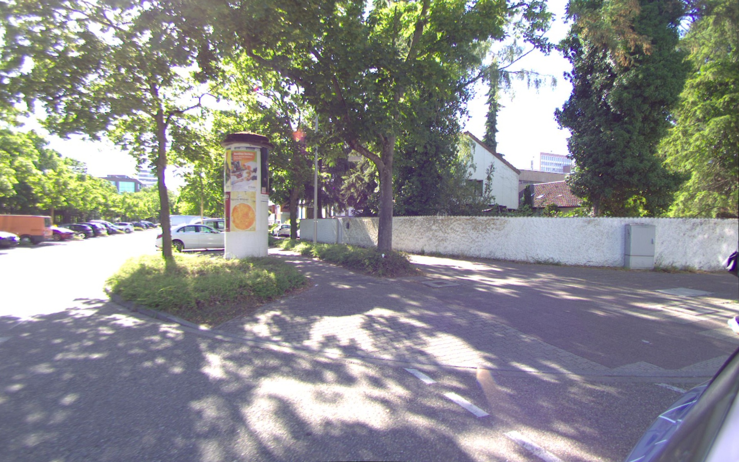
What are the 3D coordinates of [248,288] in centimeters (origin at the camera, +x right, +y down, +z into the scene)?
(-212, 110, 700)

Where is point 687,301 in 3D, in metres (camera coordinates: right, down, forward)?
(6.12, 1.37, 7.24)

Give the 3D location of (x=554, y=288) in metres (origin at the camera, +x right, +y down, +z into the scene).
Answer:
(4.16, 1.31, 8.37)

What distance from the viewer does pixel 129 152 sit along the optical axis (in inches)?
508

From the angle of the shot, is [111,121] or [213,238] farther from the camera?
[213,238]

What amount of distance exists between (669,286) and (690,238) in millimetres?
5056

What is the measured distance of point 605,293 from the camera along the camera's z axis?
7965mm

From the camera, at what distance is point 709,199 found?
740 inches

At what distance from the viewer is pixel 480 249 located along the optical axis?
561 inches

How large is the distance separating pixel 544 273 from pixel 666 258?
17.3 ft

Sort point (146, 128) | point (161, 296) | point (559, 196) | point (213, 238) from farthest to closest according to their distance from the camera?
point (559, 196), point (213, 238), point (146, 128), point (161, 296)

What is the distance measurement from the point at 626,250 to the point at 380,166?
8654 mm

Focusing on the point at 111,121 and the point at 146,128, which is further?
the point at 146,128

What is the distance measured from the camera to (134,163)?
12.2 m

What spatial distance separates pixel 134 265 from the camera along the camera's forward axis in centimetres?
949

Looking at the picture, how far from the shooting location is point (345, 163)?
100 feet

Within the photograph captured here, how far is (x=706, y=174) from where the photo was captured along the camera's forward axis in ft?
60.7

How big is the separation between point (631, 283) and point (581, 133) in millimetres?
7918

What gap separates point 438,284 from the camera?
870 centimetres

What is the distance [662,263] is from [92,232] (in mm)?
46127

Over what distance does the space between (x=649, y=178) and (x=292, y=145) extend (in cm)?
1397

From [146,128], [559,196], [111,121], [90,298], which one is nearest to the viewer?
[90,298]

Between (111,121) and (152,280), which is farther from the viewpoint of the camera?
(111,121)
